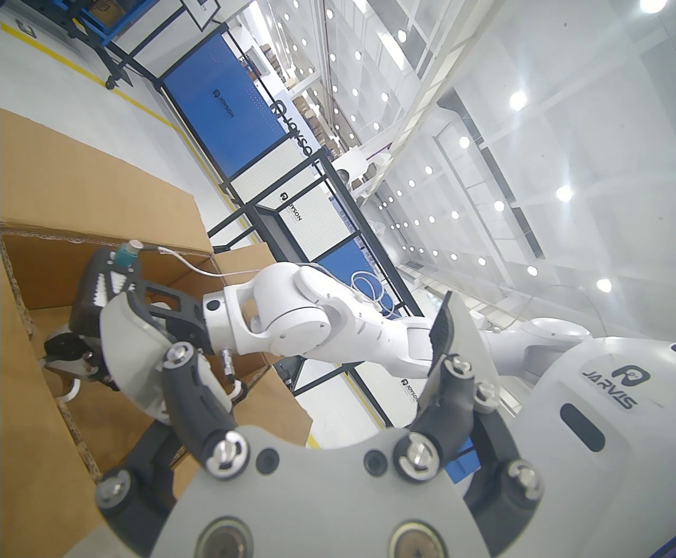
[INFO] larger camera distance the spot at <89, 46> or the spot at <456, 248>: the spot at <456, 248>
[INFO] camera range gap the spot at <391, 191> over the spot at <215, 176>: 298 centimeters
[INFO] depth to the spot at <139, 175>: 34 centimeters
